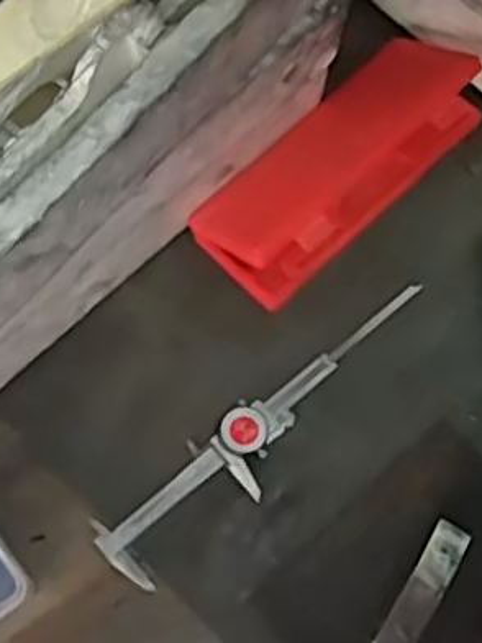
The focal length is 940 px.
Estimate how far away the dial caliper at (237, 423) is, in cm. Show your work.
Edge pixels: (98, 551), (422, 290)
Real size ≈ 32.2 cm
Size in the image = √((422 - 98)² + (551 - 290)²) = 416 px
Distance from the camera = focal length × real size / size in the image = 940 × 32.2 / 416 = 72.8 cm
